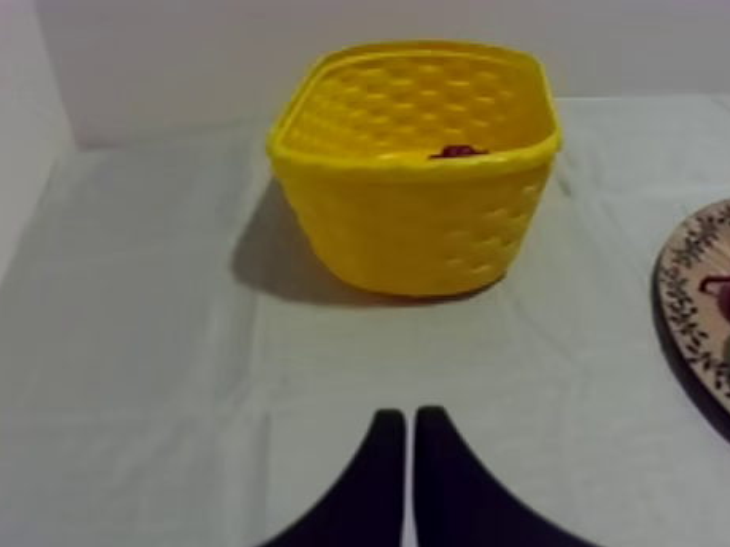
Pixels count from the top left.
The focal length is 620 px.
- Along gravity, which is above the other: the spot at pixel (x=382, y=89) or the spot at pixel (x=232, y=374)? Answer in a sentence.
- Of the spot at pixel (x=382, y=89) and the spot at pixel (x=232, y=374), the spot at pixel (x=382, y=89) is higher.
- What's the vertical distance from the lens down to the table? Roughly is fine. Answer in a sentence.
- The lens's height over the table is 29 cm.
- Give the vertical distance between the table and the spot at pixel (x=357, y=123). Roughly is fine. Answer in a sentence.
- The spot at pixel (x=357, y=123) is 4 cm above the table.
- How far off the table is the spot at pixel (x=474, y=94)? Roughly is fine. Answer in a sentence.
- The spot at pixel (x=474, y=94) is 7 cm above the table.
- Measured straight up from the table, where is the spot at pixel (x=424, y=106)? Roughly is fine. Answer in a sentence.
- Relative to the table, the height of the spot at pixel (x=424, y=106) is 5 cm.
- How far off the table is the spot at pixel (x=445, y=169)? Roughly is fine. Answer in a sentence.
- Relative to the table, the height of the spot at pixel (x=445, y=169) is 11 cm.
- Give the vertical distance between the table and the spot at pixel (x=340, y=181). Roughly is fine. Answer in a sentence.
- Relative to the table, the height of the spot at pixel (x=340, y=181) is 10 cm.
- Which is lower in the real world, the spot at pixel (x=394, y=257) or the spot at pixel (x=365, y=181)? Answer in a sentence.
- The one that's lower is the spot at pixel (x=394, y=257).
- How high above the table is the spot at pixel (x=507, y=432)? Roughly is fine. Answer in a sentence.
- The spot at pixel (x=507, y=432) is 0 cm above the table.
